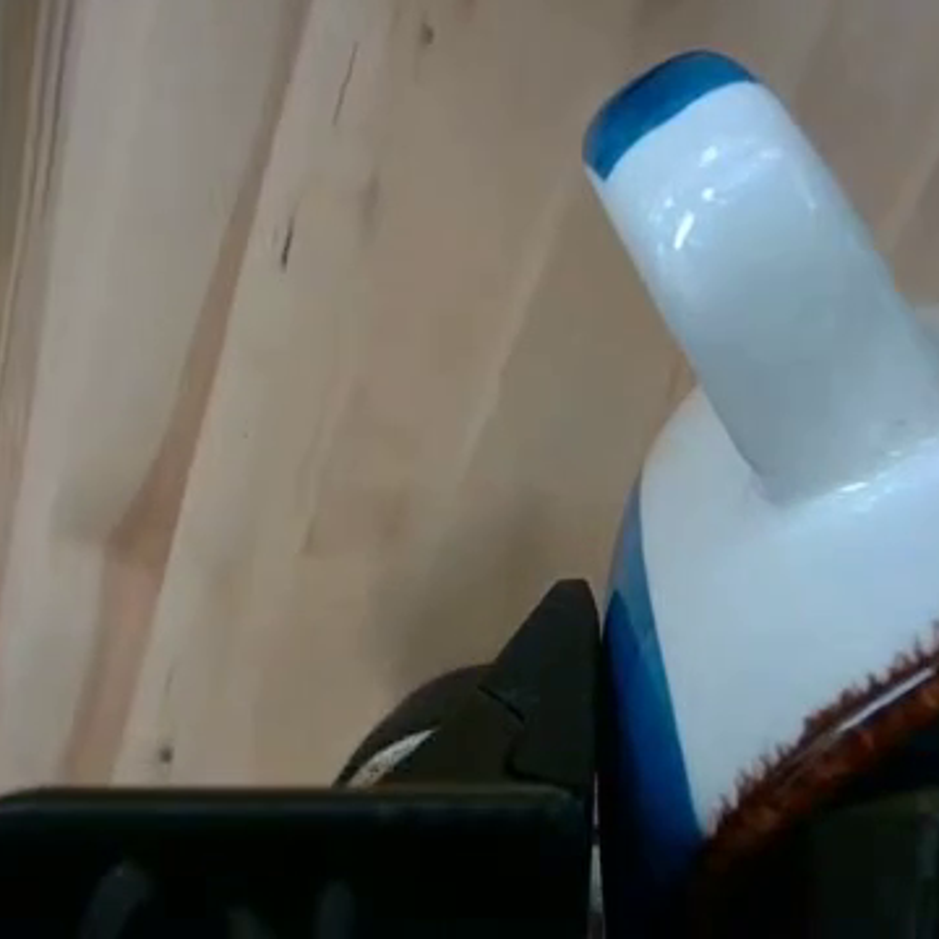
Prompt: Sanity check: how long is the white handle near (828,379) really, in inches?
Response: I'd guess 1.4 in.

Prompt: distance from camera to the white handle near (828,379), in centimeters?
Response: Its depth is about 6.2 cm.

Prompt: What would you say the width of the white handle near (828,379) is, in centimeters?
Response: It measures about 1.5 cm.

